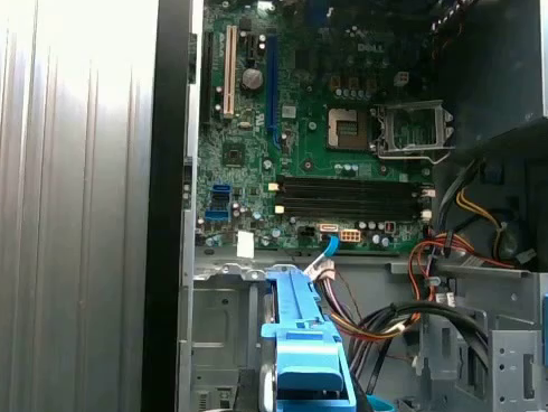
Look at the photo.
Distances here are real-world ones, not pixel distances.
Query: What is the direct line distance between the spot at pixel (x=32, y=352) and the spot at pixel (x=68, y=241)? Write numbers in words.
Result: one hundred eight millimetres
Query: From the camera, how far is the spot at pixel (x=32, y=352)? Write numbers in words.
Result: four hundred millimetres
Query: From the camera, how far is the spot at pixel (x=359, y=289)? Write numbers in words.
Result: four hundred forty-three millimetres
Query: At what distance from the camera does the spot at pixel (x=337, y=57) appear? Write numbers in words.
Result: four hundred forty-six millimetres
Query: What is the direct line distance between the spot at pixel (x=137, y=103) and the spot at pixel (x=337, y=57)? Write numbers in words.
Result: two hundred four millimetres
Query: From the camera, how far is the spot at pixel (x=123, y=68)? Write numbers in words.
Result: four hundred thirty-five millimetres
